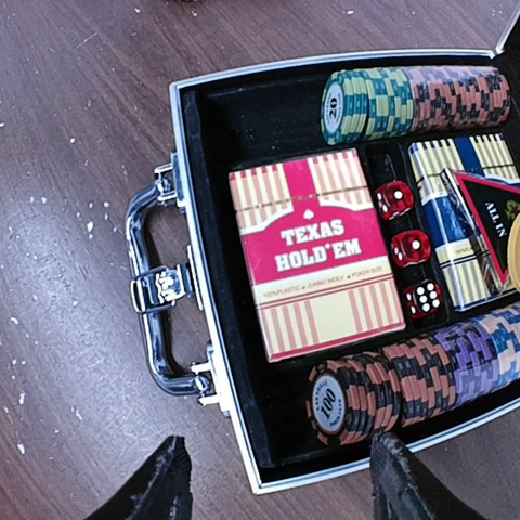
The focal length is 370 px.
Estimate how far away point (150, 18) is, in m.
0.220
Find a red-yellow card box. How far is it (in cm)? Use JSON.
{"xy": [312, 241], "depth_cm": 16.7}
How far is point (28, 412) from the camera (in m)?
0.170
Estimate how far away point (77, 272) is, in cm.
18.6
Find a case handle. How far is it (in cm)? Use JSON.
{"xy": [158, 286], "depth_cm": 16.3}
